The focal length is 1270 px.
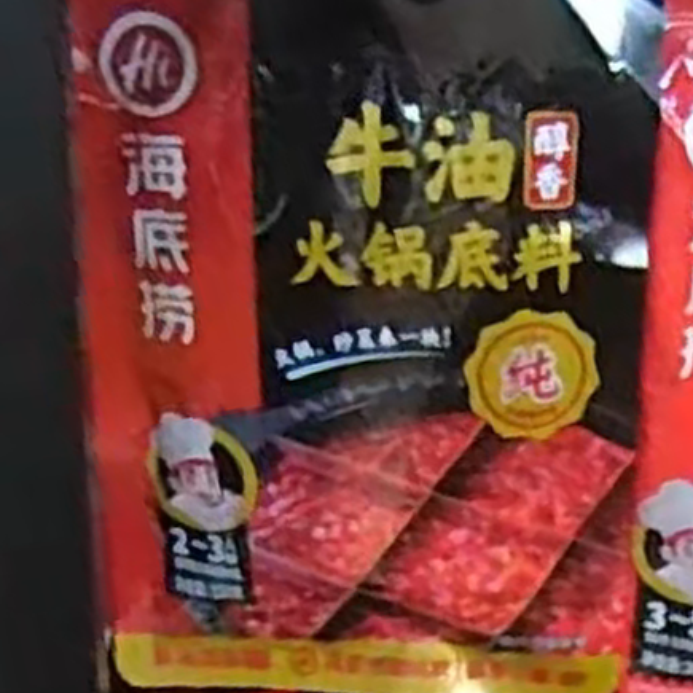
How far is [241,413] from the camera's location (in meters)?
0.360

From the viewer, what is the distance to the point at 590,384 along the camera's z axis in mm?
349

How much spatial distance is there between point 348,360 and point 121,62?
0.315 feet

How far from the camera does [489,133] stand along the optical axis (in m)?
0.331

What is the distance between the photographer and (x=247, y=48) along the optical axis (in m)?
0.340

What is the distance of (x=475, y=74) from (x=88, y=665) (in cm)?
17.5

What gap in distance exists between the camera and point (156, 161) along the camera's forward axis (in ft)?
1.135

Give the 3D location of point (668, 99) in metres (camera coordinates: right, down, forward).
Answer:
(0.083, -0.064, 0.330)

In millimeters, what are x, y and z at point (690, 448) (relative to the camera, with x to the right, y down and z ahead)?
(98, 29, 353)

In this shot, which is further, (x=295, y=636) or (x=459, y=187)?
(x=295, y=636)

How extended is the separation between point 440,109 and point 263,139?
4.7 cm

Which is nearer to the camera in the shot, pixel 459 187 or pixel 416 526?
pixel 459 187

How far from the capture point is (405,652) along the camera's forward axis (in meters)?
0.385

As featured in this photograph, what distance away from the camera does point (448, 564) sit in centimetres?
36.9

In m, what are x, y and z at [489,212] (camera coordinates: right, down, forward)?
(0.038, -0.035, 0.335)

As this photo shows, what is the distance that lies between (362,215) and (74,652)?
0.146 metres

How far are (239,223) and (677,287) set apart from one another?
0.119m

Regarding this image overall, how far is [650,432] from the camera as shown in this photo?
1.160ft

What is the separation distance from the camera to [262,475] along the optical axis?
1.198 ft

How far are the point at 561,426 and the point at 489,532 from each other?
0.129ft

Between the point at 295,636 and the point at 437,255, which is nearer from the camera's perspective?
the point at 437,255
